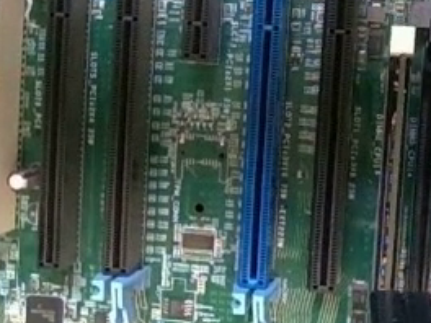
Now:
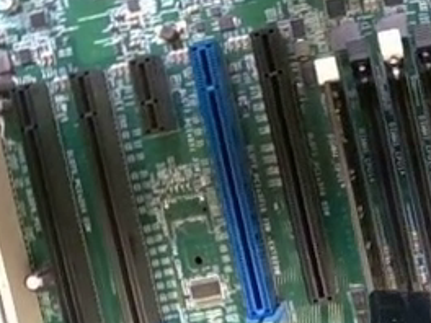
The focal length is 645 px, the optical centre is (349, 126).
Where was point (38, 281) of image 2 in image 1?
[22, 181]
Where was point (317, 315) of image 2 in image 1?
[310, 302]
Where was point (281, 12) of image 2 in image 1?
out of view
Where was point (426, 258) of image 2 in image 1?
out of view
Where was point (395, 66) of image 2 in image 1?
out of view
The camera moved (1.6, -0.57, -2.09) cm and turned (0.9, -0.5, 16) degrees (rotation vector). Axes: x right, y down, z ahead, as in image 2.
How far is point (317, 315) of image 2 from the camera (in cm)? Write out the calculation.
Same point in image 1: (310, 302)
Lens distortion: small
With the camera's turn undone = (310, 302) rotated by (-0.9, 0.5, -16) degrees = (367, 316)
Disparity in x = 367 - 317 = 50 px
Pixels from centre = 367 - 349 = 18 px
Depth = (focal length × move right - pixels from centre × move ahead) / disparity = (645 × 1.6 - 18 × (-2.09)) / 50 = (1032 - (-37.62)) / 50 = 1069.62 / 50 = 21.4 cm
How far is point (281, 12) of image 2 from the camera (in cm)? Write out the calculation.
Same point in image 1: out of view, so can't triangulate
Depth ≈ 21.3 cm
